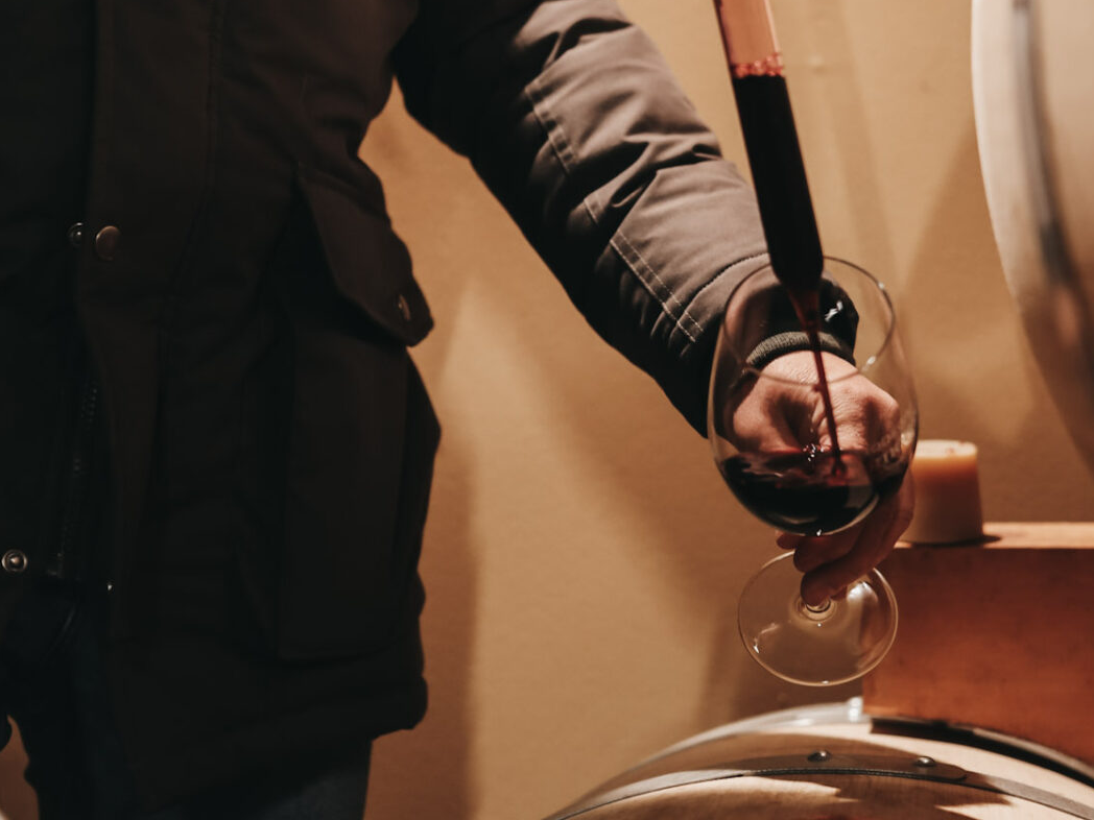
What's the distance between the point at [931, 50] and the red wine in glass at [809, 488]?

A straight line from the point at [931, 50] to the red wine in glass at [809, 488] would be 69.1 cm long.

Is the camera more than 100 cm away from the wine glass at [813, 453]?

no

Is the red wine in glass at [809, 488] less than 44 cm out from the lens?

no

